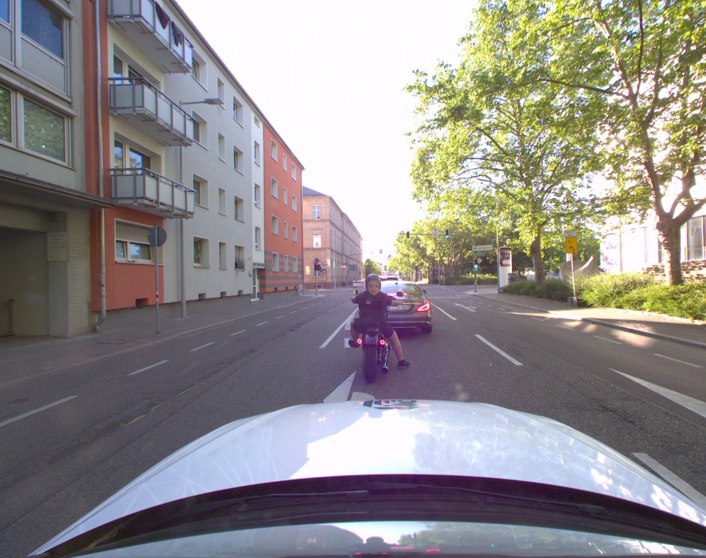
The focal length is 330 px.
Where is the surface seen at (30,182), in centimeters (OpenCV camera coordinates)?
(-684, -206, 775)

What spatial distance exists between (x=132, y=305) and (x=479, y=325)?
11.3 meters

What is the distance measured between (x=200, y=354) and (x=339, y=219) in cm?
5207

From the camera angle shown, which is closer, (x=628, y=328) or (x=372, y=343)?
(x=372, y=343)

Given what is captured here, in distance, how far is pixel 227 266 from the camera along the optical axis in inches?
704

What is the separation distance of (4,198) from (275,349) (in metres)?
7.05

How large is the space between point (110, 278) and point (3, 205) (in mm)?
2869

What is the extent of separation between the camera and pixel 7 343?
8859mm

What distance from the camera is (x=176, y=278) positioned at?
45.5 ft

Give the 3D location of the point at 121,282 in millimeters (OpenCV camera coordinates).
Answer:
(-7232, 112, 11180)

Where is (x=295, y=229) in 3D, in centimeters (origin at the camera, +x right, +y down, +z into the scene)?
(-509, -447, 3057)

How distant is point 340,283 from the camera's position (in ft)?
189

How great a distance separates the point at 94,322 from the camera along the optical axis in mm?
10422

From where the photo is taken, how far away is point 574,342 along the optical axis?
709cm

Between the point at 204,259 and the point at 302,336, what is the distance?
9.24 meters

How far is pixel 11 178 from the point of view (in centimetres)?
743

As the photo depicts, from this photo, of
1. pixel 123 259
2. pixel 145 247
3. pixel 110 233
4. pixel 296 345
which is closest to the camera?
pixel 296 345

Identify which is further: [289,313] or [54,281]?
[289,313]

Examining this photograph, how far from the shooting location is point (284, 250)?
27.0 meters

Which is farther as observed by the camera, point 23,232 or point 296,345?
point 23,232

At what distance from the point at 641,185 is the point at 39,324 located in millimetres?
21691

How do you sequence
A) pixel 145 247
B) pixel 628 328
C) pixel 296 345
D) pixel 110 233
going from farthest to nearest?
pixel 145 247 → pixel 110 233 → pixel 628 328 → pixel 296 345

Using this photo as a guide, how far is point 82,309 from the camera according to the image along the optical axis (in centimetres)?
1007
